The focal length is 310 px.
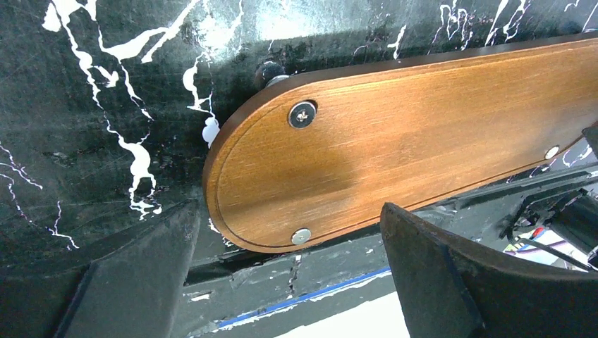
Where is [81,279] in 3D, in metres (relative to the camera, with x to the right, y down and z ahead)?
(-0.047, 0.024, 0.067)

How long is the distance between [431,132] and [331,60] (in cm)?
6.7

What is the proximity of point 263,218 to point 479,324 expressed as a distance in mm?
98

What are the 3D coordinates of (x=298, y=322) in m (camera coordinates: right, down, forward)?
(0.005, 0.149, 0.301)

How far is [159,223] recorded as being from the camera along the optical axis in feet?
0.355

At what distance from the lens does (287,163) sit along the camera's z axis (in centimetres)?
13.3

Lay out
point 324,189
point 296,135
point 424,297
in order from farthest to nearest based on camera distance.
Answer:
point 324,189
point 296,135
point 424,297

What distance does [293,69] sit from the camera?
0.137m

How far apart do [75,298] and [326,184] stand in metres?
0.110

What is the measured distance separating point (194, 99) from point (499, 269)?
0.119 metres

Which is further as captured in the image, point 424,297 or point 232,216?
point 232,216

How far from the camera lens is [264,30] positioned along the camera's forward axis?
0.122 m

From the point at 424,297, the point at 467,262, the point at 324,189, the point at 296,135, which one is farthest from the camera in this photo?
the point at 324,189

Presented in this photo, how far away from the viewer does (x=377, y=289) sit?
33.2 centimetres

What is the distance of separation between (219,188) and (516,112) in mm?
182

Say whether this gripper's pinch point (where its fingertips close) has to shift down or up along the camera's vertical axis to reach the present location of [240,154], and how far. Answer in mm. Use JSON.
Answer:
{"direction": "up", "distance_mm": 25}

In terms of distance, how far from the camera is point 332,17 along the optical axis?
0.130 m

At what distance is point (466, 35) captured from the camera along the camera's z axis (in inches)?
6.57

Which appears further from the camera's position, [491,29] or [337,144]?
[491,29]

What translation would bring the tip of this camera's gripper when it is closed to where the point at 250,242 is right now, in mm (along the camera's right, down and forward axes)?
(-19, 18, 6)

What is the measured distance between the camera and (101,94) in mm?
112

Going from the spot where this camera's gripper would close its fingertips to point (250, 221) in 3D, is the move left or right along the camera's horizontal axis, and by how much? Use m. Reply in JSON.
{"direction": "left", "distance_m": 0.018}

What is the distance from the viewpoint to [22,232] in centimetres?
13.2

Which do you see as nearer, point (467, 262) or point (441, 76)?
point (467, 262)

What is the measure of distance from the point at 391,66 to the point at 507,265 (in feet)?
0.283

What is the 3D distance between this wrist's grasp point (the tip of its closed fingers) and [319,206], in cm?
2.0

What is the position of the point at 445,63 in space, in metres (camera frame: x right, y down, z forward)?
(0.067, -0.048, 0.134)
